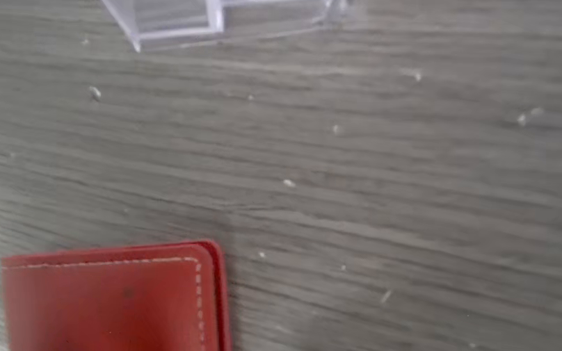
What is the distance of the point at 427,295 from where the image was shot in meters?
0.113

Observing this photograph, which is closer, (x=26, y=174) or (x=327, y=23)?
(x=327, y=23)

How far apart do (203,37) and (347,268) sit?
70 millimetres

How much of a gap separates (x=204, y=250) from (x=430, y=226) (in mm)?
56

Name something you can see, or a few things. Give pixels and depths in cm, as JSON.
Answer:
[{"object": "table", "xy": [528, 265], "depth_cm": 10.8}]

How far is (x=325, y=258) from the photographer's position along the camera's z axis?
0.397 feet

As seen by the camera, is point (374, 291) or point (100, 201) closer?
point (374, 291)

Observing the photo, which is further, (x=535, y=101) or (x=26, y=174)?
(x=26, y=174)

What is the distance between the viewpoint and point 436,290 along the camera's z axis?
113mm

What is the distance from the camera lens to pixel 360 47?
122mm

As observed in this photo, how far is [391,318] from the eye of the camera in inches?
4.53

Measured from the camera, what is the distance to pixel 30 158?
5.96 inches

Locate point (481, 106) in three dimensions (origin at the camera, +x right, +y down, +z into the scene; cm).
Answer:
(4.4, -1.3, 11.3)

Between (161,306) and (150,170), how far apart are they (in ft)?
0.129

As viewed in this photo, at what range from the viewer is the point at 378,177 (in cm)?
11.9

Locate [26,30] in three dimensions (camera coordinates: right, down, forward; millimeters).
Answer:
(-84, -44, 155)

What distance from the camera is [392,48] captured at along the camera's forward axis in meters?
0.120

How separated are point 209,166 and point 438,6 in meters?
0.066
